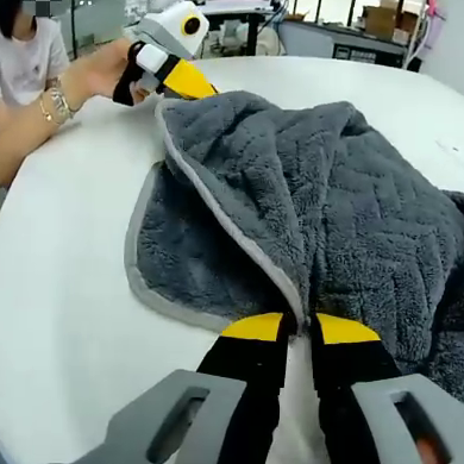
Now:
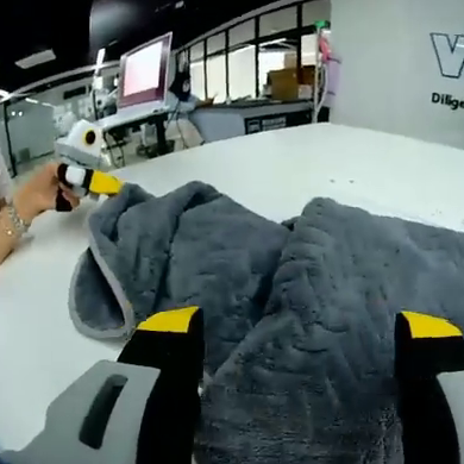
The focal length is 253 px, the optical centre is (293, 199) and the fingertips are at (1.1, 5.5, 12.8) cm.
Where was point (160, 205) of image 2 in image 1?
[304, 125]
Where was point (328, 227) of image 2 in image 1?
out of view
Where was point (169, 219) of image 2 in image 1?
[324, 151]
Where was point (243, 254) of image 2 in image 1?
[430, 233]
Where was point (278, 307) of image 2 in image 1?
out of view
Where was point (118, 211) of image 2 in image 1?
[228, 116]
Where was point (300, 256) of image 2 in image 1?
out of view
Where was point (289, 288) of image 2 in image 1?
out of view
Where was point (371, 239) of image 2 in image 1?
out of view
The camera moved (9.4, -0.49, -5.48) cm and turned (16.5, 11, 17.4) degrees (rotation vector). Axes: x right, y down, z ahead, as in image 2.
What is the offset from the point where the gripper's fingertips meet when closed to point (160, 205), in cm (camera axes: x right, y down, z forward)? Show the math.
In image 1: (304, 125)
Lens distortion: too large to triangulate
Depth by eye ≈ 21.9 cm
Right of the camera ≈ -12.9 cm
Down from the camera ≈ 0.5 cm
Offset = (right, down, depth) - fingertips = (-12.9, 0.5, 21.9) - (1.1, 5.5, 12.8) = (-14.0, -5.0, 9.1) cm
Between the fingers? no
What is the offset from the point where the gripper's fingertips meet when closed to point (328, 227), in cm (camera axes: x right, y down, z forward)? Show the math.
In image 1: out of view, so can't triangulate
Depth by eye ≈ 19.1 cm
Right of the camera = (x - centre x) × depth / focal length = (328 - 293) × 19.1 / 253 = 2.6 cm
Down from the camera = (y - centre y) × depth / focal length = (227 - 199) × 19.1 / 253 = 2.1 cm
Offset = (right, down, depth) - fingertips = (2.6, 2.1, 19.1) - (1.1, 5.5, 12.8) = (1.5, -3.4, 6.3) cm
Between the fingers? no
